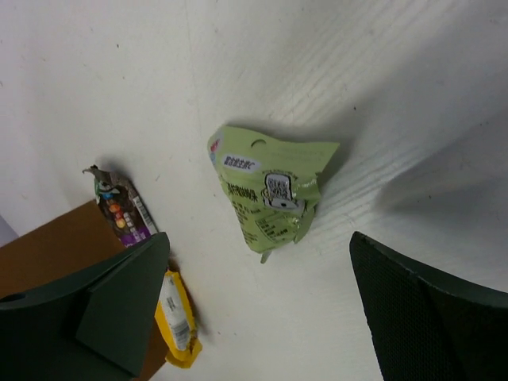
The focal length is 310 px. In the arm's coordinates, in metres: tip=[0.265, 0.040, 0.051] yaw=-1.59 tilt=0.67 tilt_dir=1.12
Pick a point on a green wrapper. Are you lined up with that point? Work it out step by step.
Green wrapper: pixel (267, 174)
Spot straight below the gripper: (271, 220)
Offset right in the picture ≈ -0.001 m
Offset up in the picture ≈ 0.028 m
Picture right, in the arm's axes = (cos(yaw), sin(yaw)) = (cos(-1.59), sin(-1.59)) = (-0.019, -1.000)
Picture up, in the arm's axes = (-sin(yaw), cos(yaw)) = (1.000, -0.019)
Move = offset right · picture right + offset up · picture up = -0.001 · (-0.019, -1.000) + 0.028 · (1.000, -0.019) = (0.028, 0.000) m
Target = tip + move = (0.265, 0.040) + (0.028, 0.000) = (0.293, 0.040) m
Length of the move = √(0.028² + 0.000²) = 0.028 m
Lined up (within 0.02 m)? 0.028 ≥ 0.02, so no
